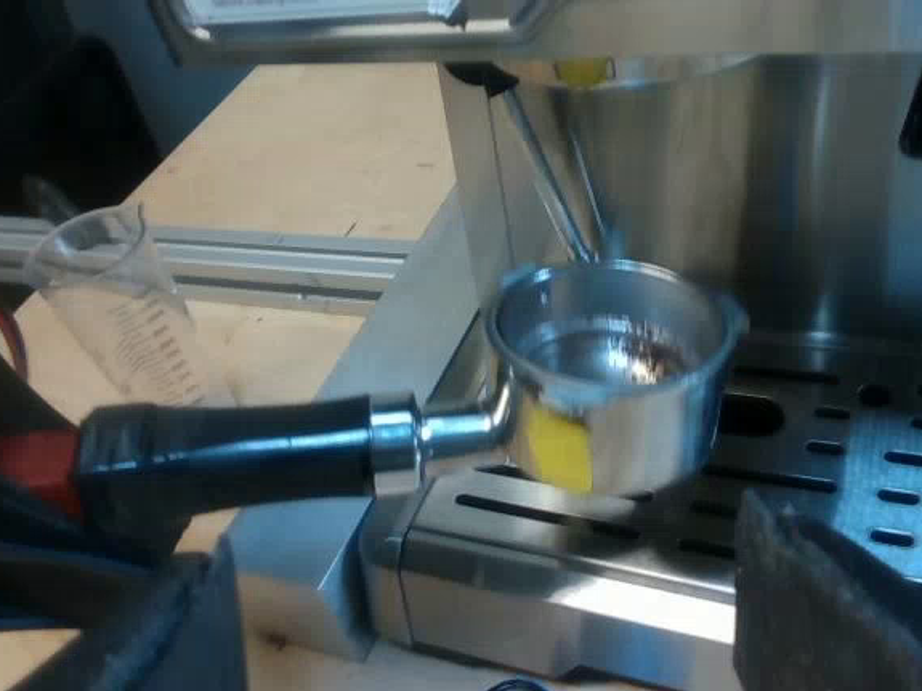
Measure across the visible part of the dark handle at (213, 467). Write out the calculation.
Actual size ≈ 7.2 cm
Opposite edges: (74, 473), (369, 462)
Size in pixels = sqrt((369 - 74)^2 + (473 - 462)^2) = 295 px
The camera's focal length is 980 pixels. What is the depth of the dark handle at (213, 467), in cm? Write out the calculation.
Distance from the camera = focal length * actual size / size in pixels = 980 * 7.2 / 295 = 23.9 cm
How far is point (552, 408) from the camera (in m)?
0.246
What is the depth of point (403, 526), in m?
0.345
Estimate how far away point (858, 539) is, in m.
0.297
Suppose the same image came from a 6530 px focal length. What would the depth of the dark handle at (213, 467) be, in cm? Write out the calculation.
Distance from the camera = focal length * actual size / size in pixels = 6530 * 7.2 / 295 = 159.4 cm
